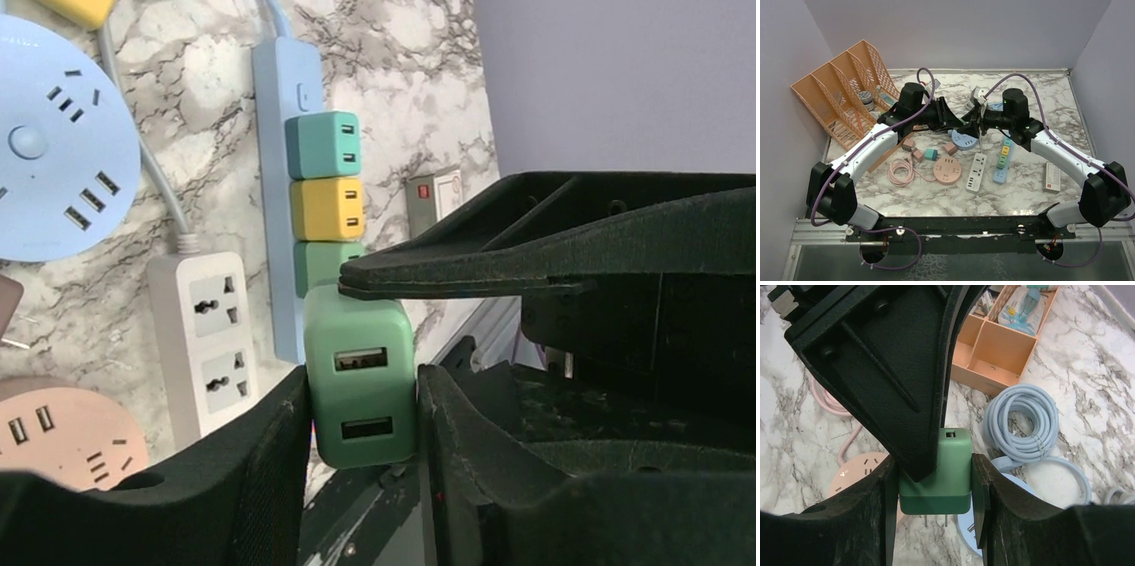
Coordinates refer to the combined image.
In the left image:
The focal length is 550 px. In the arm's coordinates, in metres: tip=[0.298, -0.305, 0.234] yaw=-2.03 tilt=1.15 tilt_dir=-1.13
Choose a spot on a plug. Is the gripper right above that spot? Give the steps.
Plug: pixel (360, 377)
Spot straight below the gripper: (25, 324)
Error right in the picture: about -0.016 m (as if seen from straight overhead; perspective puts the point's pixel right of the landing spot)
Error up in the picture: about 0.003 m
Picture right, in the arm's axes = (cos(yaw), sin(yaw)) = (cos(-2.03), sin(-2.03)) = (-0.443, -0.896)
Picture up, in the arm's axes = (-sin(yaw), cos(yaw)) = (0.896, -0.443)
Move = error right * picture right + error up * picture up = -0.016 * (-0.443, -0.896) + 0.003 * (0.896, -0.443) = (0.010, 0.013) m
Target = tip + move = (0.298, -0.305) + (0.010, 0.013) = (0.308, -0.292) m
Length of the move = sqrt(0.010^2 + 0.013^2) = 0.016 m
Lined up (within 0.02 m)? 0.016 < 0.02, so yes
